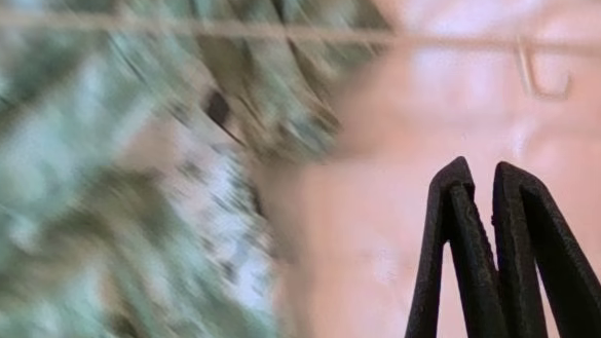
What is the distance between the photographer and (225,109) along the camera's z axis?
12.67 inches

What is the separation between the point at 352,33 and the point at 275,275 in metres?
0.128

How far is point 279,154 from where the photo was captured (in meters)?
0.339

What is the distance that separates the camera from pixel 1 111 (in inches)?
15.27

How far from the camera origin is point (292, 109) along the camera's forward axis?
32.6cm

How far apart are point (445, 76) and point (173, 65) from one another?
13.8 centimetres

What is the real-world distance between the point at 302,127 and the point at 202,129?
46mm

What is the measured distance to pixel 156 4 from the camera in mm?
361

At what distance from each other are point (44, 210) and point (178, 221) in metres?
0.060

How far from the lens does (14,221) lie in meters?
0.353

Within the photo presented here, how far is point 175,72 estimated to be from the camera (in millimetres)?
322

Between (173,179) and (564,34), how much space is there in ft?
0.696

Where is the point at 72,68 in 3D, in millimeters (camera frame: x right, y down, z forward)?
(-115, -51, 377)

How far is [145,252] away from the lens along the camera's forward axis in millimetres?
365

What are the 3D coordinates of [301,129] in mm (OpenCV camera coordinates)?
(2, -18, 327)

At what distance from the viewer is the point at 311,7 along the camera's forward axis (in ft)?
1.120

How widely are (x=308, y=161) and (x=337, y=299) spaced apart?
0.074m

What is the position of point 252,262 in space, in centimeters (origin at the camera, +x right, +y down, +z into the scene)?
(-2.3, 4.7, 33.7)
